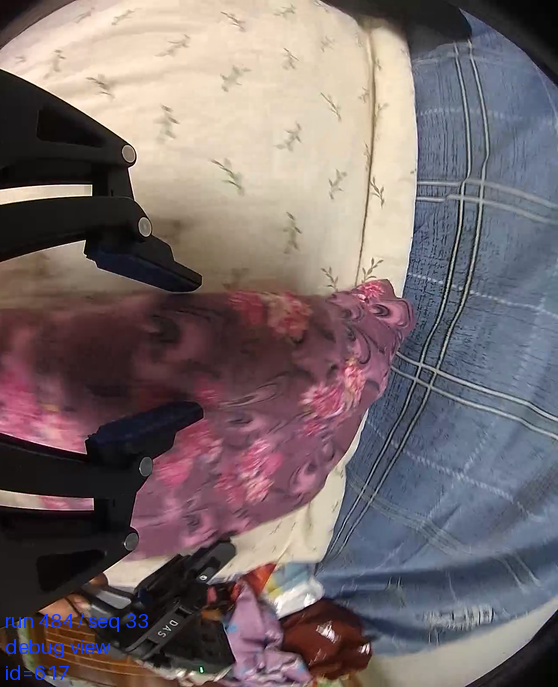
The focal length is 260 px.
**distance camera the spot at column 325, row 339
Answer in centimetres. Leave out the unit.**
14.2

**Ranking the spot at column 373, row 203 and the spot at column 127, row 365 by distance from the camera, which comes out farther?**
spot at column 373, row 203

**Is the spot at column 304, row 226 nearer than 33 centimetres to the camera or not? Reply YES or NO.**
YES.

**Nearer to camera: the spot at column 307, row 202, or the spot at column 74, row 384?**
spot at column 74, row 384

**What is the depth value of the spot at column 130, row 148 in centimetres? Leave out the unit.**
6.1

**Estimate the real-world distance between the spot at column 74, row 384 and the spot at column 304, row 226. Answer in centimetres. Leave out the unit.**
16.0

